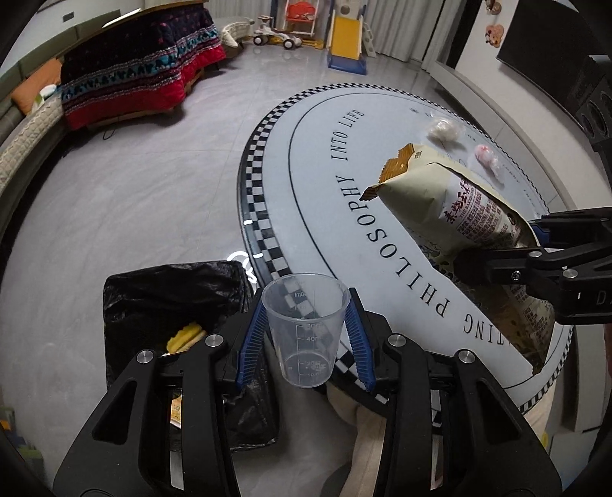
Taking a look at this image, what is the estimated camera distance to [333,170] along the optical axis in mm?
301

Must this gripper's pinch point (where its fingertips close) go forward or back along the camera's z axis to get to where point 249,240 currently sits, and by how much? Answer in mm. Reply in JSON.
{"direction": "forward", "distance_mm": 101}

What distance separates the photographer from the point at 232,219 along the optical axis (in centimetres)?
73.9

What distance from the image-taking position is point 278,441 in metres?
0.43

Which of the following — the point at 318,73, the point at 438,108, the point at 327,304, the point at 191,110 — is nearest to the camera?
the point at 327,304

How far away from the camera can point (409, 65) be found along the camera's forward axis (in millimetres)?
2572

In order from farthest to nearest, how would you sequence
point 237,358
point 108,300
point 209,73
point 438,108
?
point 209,73 → point 438,108 → point 108,300 → point 237,358

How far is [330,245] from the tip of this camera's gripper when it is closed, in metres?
0.12

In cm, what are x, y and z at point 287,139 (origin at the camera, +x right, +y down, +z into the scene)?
(-3.0, -15.4, 32.4)

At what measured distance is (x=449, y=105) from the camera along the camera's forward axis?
178.0 cm

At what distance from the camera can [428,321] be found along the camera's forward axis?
0.21 meters

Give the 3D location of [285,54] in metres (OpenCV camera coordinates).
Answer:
(-0.227, -1.976, 1.875)

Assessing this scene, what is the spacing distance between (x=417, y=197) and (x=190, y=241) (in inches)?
28.21

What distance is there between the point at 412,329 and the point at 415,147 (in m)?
0.17

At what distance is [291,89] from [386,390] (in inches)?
65.23

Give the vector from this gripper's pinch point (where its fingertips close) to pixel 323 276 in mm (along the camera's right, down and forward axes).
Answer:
(9, -16, 3)

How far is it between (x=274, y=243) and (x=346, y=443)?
1.884 feet

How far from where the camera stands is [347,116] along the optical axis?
39.2 centimetres

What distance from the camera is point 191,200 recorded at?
0.76 m

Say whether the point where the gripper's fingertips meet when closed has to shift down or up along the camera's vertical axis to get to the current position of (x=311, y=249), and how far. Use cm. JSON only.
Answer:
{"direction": "up", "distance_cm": 2.9}

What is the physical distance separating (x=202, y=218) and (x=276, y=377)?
1.764ft

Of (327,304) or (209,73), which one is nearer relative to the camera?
(327,304)

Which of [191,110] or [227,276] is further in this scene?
[191,110]

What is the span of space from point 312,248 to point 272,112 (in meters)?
0.27

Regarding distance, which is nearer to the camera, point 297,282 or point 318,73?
point 297,282

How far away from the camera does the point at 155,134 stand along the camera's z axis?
93.8cm

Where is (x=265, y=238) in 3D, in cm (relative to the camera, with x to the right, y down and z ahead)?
(-4.2, -0.5, 23.4)
